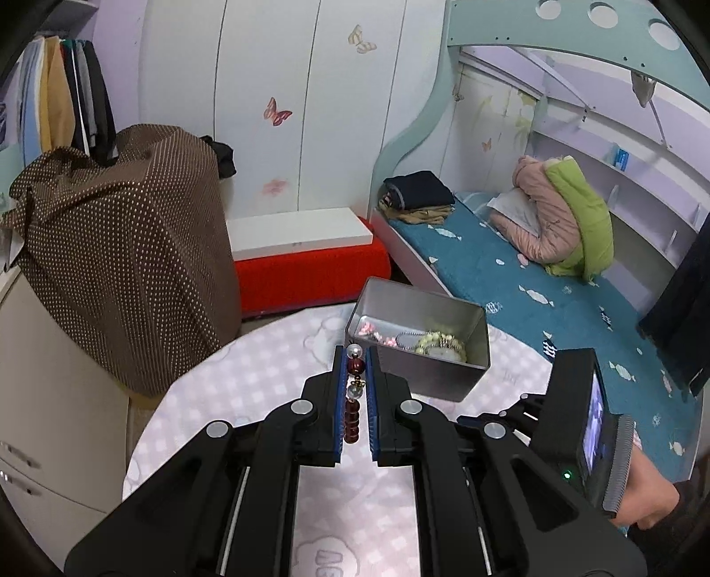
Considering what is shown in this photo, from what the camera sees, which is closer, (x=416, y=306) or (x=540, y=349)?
(x=416, y=306)

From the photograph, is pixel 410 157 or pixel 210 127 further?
pixel 410 157

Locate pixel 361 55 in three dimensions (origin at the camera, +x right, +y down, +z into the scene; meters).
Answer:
(0.027, -1.024, 0.890)

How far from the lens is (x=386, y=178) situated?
1.313m

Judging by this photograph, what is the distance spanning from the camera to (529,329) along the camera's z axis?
765mm

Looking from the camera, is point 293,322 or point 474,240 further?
point 474,240

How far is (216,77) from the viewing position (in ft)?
2.488

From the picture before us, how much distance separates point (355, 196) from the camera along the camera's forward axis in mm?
1364

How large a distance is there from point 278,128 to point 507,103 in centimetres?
136.7

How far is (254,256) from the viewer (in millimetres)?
1027

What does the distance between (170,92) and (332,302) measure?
122.9 centimetres

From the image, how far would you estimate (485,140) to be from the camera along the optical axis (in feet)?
4.450

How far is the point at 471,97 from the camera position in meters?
1.150

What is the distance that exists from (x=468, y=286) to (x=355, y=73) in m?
1.026

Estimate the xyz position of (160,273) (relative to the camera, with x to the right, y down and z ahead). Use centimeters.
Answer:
(-38.9, -2.4, 44.3)

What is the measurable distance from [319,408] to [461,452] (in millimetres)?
48

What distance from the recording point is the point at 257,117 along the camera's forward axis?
0.948m
